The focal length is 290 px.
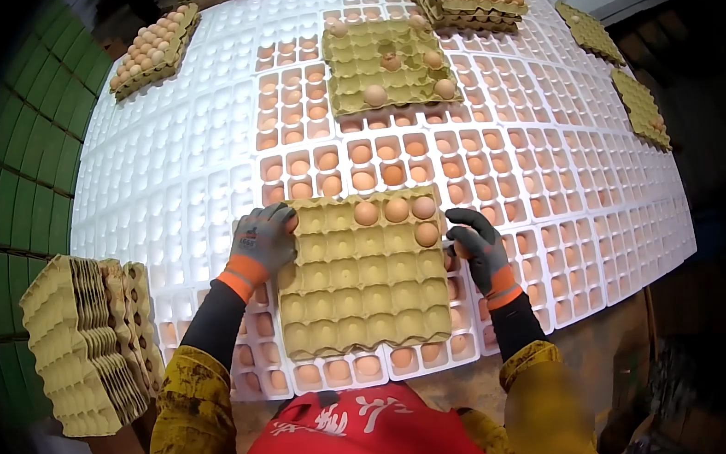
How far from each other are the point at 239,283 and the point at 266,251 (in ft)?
0.21

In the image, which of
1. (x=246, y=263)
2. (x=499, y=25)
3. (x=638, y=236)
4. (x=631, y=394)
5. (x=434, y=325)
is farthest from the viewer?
(x=631, y=394)

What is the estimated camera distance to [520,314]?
1.119 ft

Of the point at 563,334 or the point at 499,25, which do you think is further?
the point at 563,334

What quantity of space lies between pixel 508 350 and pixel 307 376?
1.231 ft

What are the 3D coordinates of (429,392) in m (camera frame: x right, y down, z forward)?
(0.336, 0.885, 1.309)

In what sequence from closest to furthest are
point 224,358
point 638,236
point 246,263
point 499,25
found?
point 224,358, point 246,263, point 638,236, point 499,25

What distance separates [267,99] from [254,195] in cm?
24.8

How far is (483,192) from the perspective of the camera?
1.853ft

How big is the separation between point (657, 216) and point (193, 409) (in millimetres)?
1253

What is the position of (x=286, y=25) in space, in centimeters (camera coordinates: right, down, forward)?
(-24.9, -59.8, 66.7)

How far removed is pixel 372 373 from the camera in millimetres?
500

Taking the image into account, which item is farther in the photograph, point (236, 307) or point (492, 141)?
point (492, 141)

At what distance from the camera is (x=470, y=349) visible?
20.16 inches

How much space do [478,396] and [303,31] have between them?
1.75m

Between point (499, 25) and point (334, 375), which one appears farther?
point (499, 25)

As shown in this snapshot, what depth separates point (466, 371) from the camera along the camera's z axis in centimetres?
128.4

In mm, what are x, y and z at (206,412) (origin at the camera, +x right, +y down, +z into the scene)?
(-196, 209, 245)

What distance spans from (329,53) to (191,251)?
534mm

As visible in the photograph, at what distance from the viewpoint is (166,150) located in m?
0.58

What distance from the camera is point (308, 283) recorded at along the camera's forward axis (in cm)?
48.1

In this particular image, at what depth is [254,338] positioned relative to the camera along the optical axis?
0.50 meters

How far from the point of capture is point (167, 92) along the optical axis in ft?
2.08
